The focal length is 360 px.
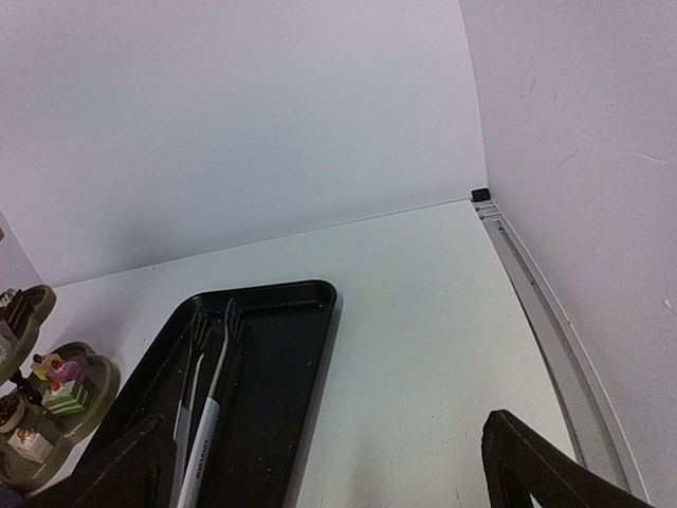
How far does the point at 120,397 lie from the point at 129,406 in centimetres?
1.6

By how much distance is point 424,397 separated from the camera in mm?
295

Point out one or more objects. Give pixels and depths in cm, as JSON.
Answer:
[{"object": "green stand", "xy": [103, 373], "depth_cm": 42.1}, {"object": "white worktop", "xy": [423, 307], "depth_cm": 39.2}, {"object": "black tray", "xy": [286, 360], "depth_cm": 38.2}]

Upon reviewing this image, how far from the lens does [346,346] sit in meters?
0.377

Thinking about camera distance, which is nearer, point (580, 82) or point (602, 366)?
point (580, 82)

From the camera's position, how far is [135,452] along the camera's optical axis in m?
0.071

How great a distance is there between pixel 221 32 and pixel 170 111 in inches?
6.49

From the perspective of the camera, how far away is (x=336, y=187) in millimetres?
610

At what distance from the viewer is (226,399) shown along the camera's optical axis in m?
0.352

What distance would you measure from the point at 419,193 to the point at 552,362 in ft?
1.254

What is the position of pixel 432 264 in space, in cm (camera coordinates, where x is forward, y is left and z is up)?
(45.5, -12.9, -1.2)

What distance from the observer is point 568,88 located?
0.770 feet

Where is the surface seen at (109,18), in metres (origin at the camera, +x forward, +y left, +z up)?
(0.465, 0.390, 0.416)

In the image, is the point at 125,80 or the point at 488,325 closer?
the point at 488,325

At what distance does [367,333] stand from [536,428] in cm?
20.1

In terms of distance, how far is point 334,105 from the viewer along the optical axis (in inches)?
21.05

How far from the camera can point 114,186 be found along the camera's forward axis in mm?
646

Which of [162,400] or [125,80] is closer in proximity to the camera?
[162,400]
